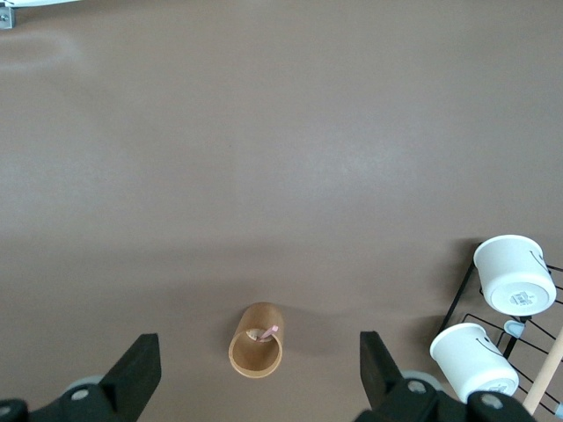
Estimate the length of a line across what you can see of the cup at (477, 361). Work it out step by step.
Real span ~ 8.7 cm
Edge pixels: (449, 382), (497, 348)
Span in pixels = sqrt((497 - 449)**2 + (382 - 348)**2) = 59 px
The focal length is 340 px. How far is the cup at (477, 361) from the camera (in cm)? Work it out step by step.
Distance = focal length * real span / span in pixels = 340 * 8.7 / 59 = 50.1 cm
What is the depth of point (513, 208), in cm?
61.7
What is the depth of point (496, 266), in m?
0.507
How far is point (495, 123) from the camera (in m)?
0.609
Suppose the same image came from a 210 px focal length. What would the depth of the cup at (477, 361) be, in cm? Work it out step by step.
Distance = focal length * real span / span in pixels = 210 * 8.7 / 59 = 31.0 cm
